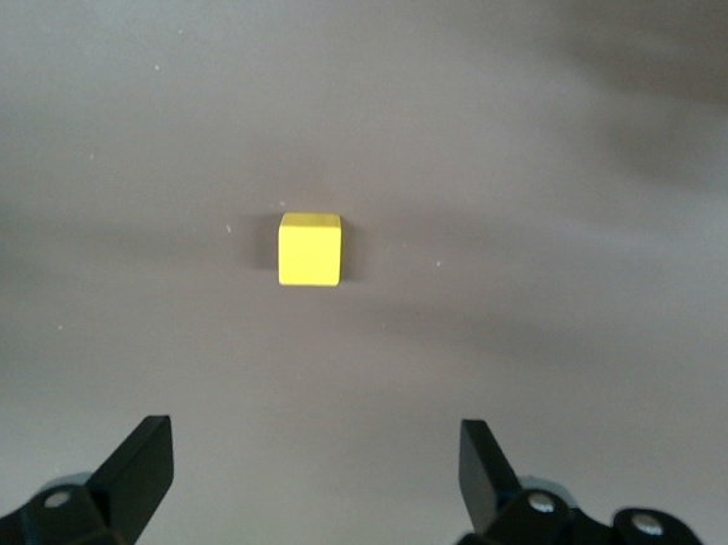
(1) how far to strafe and how far to raise or lower to aim at the block near (310, 250)
Use centimetres. A rough figure will do. Format: JSON Use signs: + is left and up.
Solution: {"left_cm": 2, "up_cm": 3}
(2) if the hand moves 46 centimetres straight ahead, does it still fall short of the block near (310, 250)
Format: JSON
Solution: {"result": false}
